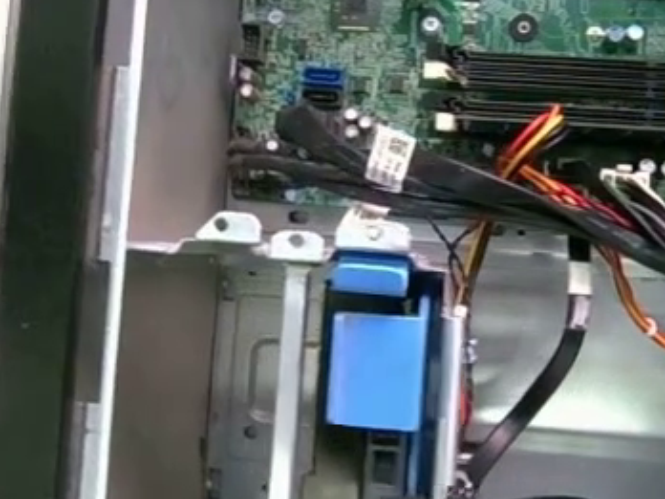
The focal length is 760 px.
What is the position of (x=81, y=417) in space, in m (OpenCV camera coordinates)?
(-0.056, 0.037, 0.174)

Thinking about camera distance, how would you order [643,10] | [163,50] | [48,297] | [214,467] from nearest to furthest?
1. [48,297]
2. [163,50]
3. [643,10]
4. [214,467]

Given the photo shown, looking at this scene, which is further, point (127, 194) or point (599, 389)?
point (599, 389)

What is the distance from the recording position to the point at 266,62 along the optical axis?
0.323 metres

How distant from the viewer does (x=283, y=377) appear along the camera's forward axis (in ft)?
0.600

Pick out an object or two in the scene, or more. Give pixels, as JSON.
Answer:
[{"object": "flat black wire", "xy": [543, 390]}]

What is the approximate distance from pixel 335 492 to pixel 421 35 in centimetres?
20.2

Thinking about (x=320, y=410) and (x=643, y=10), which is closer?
(x=320, y=410)

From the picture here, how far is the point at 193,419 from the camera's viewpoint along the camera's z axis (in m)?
0.311

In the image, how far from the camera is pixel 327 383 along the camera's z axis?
18.0 centimetres

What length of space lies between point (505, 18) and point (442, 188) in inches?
4.21

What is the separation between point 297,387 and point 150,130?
0.342 feet

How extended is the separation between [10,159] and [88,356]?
0.047m

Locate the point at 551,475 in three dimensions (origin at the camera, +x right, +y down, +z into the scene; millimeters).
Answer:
(94, 97, 323)

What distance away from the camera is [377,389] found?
0.578ft

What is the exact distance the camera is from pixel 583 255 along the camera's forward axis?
263 millimetres

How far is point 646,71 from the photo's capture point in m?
0.297

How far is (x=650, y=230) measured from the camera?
0.248 meters
